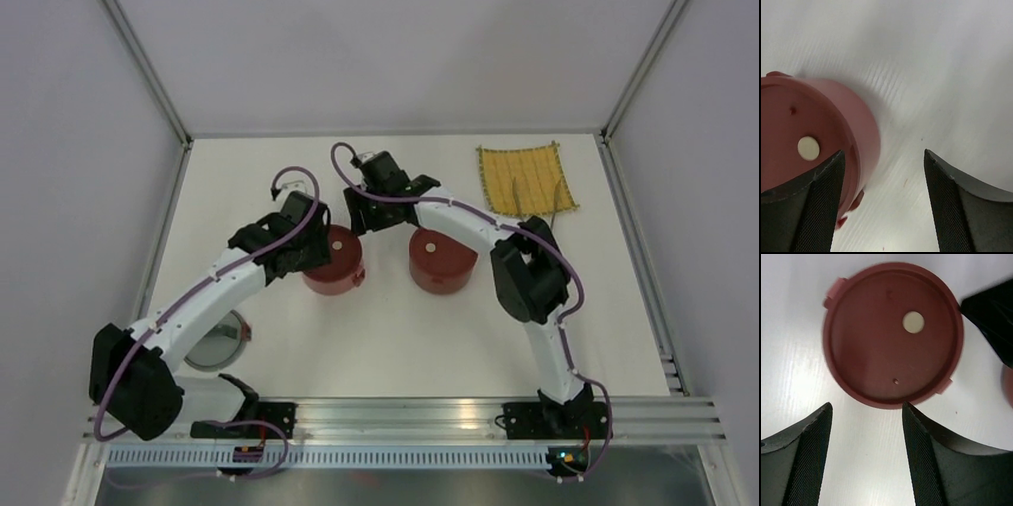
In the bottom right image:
Input: How far ahead of your fingertips is the lidded bowl near <893, 332>, counting only the way the gripper faces, in cm?
Output: 9.1 centimetres
Input: In which direction and by how much should the end effector translate sideways to align with the lidded bowl near <893, 332>, in cm?
Output: right 2.9 centimetres
